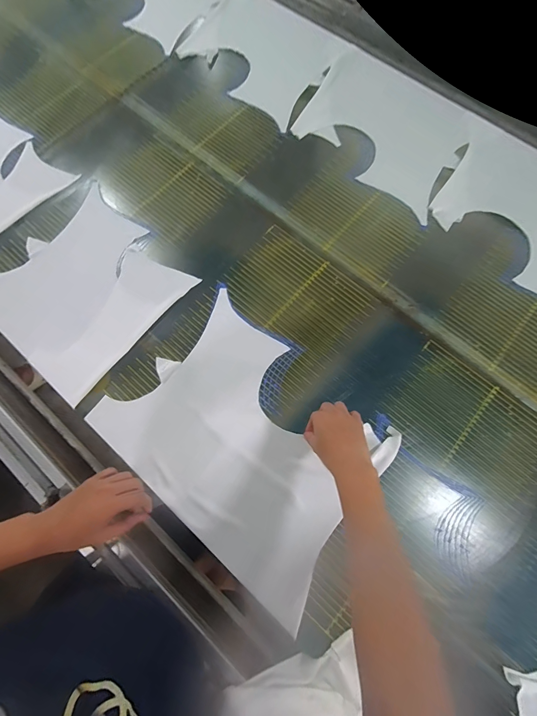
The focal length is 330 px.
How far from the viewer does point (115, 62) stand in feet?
2.784

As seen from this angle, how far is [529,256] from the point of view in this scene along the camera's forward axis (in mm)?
676

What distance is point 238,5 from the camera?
912 millimetres

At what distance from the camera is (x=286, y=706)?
0.452 metres

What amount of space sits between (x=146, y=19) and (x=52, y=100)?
0.435 meters

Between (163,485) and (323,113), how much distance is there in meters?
0.892

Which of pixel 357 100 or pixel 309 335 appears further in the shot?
pixel 357 100

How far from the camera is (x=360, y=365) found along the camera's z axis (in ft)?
2.027

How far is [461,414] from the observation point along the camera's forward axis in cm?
58.9

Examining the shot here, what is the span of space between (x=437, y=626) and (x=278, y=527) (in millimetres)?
279

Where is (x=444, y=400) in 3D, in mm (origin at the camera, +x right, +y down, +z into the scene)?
(321, 78, 600)

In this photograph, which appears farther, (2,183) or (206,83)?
(206,83)

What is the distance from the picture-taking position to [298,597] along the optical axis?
1.642ft

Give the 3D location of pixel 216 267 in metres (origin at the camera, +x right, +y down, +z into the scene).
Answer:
(-0.108, -0.187, 0.677)

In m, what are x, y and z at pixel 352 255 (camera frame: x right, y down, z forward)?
(0.177, -0.214, 0.688)

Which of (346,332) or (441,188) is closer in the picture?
(346,332)

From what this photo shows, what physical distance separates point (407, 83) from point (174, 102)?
23.32 inches

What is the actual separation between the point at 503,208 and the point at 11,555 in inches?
40.49

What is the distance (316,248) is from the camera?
69.4 cm

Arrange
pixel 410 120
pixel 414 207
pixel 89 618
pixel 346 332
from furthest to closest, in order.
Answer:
pixel 410 120 > pixel 414 207 > pixel 346 332 > pixel 89 618

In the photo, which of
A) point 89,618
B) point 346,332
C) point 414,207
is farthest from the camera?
point 414,207

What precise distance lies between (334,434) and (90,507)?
0.347m

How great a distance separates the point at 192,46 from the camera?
86.4 centimetres
